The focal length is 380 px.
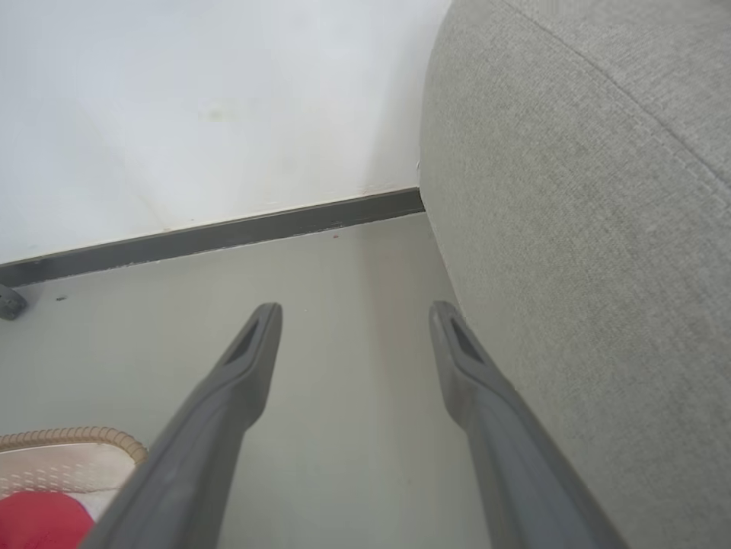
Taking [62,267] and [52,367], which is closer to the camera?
[52,367]

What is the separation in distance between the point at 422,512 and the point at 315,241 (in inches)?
16.47

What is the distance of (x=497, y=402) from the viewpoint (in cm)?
6.9

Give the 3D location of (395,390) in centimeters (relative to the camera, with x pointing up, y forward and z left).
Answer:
(-13.7, 43.2, -3.6)

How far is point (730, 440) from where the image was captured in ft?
0.317

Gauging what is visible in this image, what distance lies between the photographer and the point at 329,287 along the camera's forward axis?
0.549 m

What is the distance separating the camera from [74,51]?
39.7 centimetres

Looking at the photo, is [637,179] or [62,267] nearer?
[637,179]

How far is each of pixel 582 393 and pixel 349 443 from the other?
0.990 feet

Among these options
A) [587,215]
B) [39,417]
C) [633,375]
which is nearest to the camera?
[633,375]

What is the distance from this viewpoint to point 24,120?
1.451 ft

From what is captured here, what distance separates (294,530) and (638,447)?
34.2cm

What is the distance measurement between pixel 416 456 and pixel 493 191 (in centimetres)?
28.7

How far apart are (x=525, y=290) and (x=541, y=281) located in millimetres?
17

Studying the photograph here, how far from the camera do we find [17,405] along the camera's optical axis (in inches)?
18.87

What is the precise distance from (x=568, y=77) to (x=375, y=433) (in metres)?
0.362

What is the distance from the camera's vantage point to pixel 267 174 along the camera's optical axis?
53.7 centimetres

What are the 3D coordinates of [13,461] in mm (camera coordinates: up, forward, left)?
(-157, 287, 298)

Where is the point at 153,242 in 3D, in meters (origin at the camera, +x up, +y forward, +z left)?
(0.052, 0.607, 0.347)

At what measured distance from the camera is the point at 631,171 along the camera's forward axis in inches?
5.47

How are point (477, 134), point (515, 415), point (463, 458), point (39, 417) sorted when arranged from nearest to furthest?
1. point (515, 415)
2. point (477, 134)
3. point (463, 458)
4. point (39, 417)

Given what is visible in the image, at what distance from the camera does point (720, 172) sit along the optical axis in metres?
0.115

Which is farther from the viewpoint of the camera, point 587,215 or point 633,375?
point 587,215
